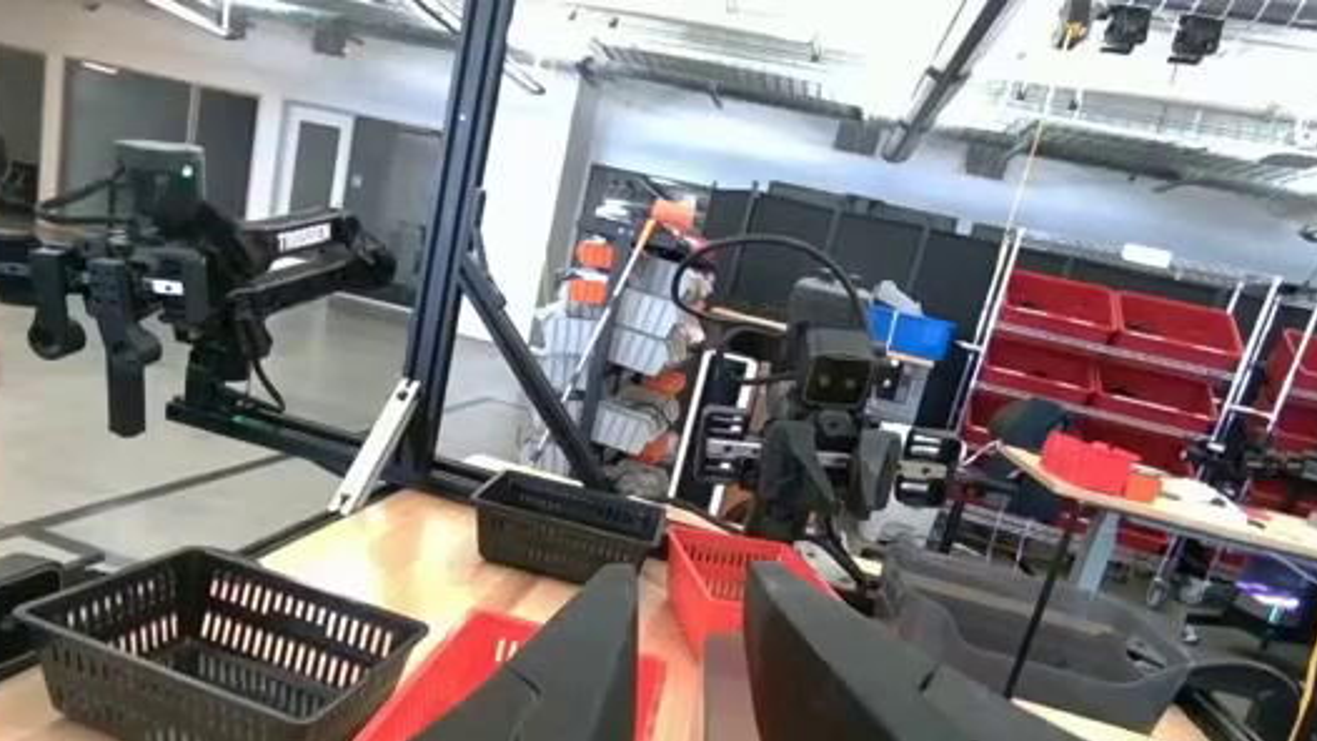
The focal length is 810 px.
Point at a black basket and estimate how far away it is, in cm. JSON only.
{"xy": [559, 529], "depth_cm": 64.3}
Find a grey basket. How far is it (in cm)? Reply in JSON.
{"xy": [975, 614], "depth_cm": 61.4}
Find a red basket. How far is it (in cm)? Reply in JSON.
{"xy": [702, 609], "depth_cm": 55.5}
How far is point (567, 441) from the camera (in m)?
0.75
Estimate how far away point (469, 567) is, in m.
0.65
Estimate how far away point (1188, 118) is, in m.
3.30
